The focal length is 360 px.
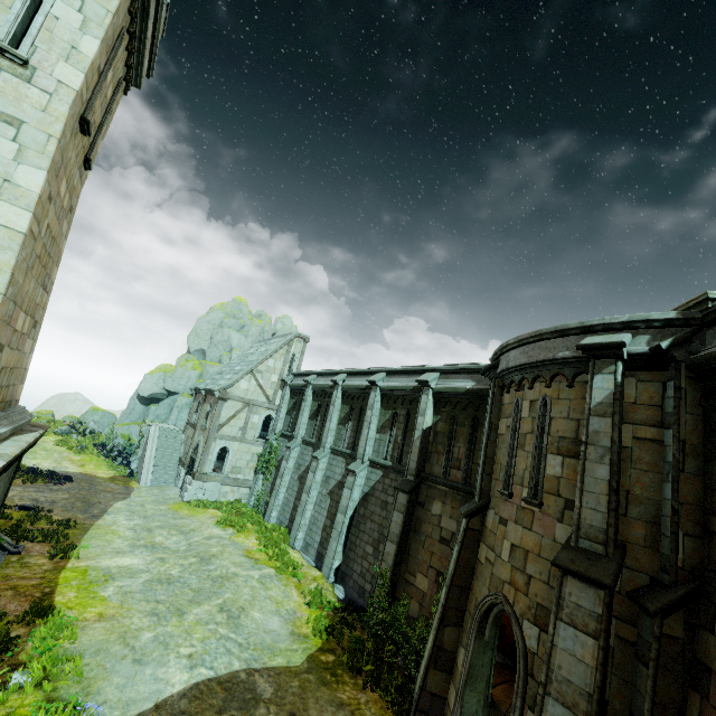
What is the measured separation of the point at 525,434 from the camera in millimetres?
9164

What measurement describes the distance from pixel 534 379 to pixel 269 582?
12.8m

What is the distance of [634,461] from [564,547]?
2.16 metres

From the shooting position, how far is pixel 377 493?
16.3 meters

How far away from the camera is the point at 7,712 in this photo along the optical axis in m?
6.95

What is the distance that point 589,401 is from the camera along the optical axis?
24.7 feet

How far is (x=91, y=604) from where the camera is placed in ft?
34.0

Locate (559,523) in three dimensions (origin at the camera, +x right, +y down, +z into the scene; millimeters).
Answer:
(4327, 3536, 7672)

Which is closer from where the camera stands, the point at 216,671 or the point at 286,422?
the point at 216,671

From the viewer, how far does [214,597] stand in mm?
12195

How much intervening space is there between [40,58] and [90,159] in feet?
7.96

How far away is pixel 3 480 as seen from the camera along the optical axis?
765 cm

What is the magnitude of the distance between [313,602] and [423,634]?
14.3 ft

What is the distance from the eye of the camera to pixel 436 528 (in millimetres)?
13227

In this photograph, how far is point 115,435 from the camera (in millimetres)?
35812

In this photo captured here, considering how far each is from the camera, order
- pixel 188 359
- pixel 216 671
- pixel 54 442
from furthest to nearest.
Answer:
pixel 188 359 → pixel 54 442 → pixel 216 671

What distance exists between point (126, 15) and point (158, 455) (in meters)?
27.4

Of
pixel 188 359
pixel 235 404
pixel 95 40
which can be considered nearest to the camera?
pixel 95 40

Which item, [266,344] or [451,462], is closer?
[451,462]

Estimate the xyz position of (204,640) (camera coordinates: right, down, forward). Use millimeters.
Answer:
(-4283, 7866, 9969)

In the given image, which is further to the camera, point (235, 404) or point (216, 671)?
point (235, 404)

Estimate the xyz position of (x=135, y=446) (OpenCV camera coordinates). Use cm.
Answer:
(-2086, 835, 3362)

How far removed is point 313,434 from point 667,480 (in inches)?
729
